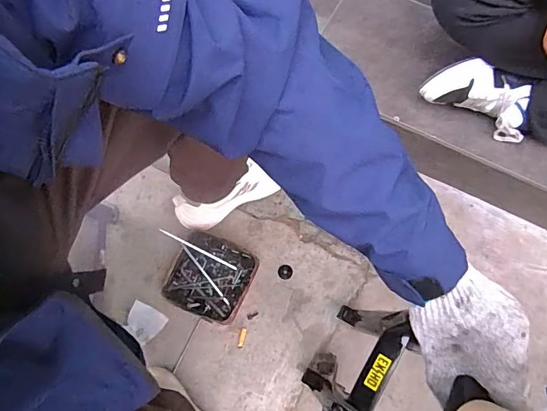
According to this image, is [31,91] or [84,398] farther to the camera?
[84,398]

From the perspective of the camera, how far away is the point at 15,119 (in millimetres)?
216

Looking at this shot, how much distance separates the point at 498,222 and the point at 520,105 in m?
0.264

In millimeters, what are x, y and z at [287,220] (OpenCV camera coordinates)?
(31, 33, 923)

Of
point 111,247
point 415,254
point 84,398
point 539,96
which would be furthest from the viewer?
point 111,247

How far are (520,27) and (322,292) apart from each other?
0.583 meters

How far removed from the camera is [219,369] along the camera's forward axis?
83.8 centimetres

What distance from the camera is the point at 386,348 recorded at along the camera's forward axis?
17.81 inches

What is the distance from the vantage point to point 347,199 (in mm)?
327

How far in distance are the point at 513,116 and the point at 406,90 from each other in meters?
0.211

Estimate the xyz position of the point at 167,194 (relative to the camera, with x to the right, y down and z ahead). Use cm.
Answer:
(-23.7, -2.5, 95.9)

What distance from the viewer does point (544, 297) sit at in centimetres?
83.3

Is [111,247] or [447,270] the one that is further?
[111,247]

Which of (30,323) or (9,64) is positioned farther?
(30,323)

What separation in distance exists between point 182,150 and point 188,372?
0.445m

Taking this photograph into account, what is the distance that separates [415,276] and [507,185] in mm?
611

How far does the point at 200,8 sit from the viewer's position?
0.873 ft

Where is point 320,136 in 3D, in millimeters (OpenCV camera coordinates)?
(35, -51, 310)

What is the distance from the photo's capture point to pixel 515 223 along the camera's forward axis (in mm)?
892

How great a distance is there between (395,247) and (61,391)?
0.311 metres

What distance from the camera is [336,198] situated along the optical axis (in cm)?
32.8

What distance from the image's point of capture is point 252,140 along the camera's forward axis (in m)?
0.327

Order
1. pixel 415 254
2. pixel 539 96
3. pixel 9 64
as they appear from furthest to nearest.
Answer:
1. pixel 539 96
2. pixel 415 254
3. pixel 9 64
